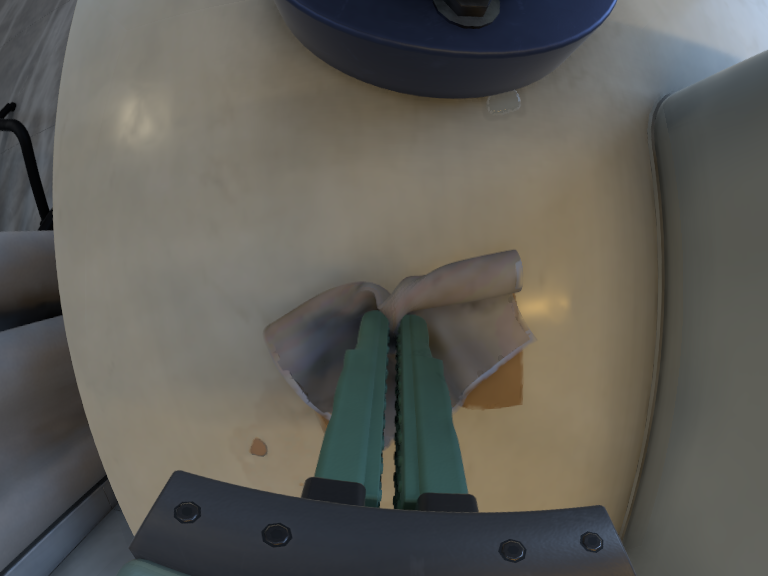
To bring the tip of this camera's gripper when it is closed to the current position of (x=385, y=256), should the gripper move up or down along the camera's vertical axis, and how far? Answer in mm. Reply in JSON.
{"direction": "up", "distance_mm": 33}

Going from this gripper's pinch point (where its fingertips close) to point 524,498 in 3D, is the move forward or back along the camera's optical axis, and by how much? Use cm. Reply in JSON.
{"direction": "forward", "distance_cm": 1.9}

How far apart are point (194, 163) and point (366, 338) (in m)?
0.122

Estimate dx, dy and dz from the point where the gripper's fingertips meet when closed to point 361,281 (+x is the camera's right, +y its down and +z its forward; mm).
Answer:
(-14, -22, 5)

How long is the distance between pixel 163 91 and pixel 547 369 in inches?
9.77

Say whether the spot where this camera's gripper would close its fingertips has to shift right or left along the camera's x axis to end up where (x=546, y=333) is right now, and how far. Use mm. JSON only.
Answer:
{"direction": "right", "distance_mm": 76}

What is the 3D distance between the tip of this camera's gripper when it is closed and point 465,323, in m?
0.033

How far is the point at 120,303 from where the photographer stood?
17.5cm

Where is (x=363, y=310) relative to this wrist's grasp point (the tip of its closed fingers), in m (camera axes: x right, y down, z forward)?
(-0.013, -0.009, -0.004)

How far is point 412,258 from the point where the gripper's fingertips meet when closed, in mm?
33

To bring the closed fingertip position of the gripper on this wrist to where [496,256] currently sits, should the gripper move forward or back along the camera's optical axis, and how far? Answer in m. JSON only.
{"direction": "back", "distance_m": 0.019}

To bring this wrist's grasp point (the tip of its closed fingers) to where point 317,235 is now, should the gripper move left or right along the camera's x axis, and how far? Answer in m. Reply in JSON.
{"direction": "left", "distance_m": 0.034}

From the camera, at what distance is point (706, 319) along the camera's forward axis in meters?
0.135

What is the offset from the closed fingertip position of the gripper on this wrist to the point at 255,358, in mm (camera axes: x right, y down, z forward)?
(-67, 16, 10)

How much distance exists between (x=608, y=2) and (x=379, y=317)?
6.81 inches

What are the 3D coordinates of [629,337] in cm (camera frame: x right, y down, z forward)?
(13.2, 2.7, 17.5)

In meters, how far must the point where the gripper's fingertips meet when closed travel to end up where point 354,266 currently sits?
0.033

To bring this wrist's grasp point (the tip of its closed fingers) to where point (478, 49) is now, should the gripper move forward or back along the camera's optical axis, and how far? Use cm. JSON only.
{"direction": "back", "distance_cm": 5.1}

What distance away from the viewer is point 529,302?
6.81 inches

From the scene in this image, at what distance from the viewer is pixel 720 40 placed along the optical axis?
150 millimetres
